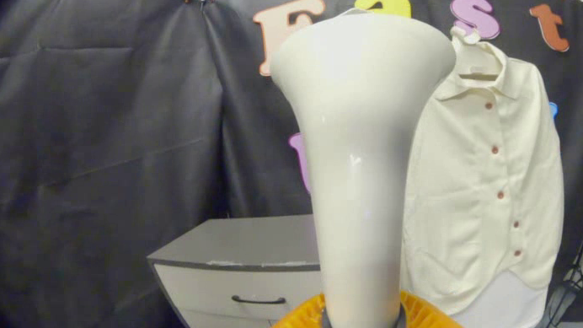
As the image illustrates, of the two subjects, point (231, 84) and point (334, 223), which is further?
point (231, 84)

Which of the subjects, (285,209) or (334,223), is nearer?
(334,223)

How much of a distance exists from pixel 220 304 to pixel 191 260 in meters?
0.123

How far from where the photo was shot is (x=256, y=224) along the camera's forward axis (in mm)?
707

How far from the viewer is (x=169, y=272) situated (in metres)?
0.519

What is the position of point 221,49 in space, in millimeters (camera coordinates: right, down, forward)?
(-283, -471, 914)

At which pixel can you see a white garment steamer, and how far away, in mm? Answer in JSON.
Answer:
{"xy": [359, 183], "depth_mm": 93}

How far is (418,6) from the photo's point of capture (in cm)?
74.6

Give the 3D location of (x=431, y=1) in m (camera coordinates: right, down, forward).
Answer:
(0.440, -0.685, 0.729)

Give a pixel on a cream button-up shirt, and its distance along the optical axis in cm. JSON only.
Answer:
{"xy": [487, 191], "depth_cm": 41.8}

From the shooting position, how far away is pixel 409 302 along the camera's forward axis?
0.104 metres

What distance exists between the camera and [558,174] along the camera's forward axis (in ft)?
1.239

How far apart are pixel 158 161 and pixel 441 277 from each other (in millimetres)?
798

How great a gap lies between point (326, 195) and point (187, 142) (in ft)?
2.643

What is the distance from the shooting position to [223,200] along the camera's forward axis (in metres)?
0.928

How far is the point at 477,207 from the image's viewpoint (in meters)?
0.424

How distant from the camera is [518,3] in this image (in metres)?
0.609

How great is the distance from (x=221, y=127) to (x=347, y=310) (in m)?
0.890

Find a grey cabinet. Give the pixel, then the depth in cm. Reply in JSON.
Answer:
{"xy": [243, 267], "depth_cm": 46.8}

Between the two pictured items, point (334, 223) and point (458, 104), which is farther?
point (458, 104)
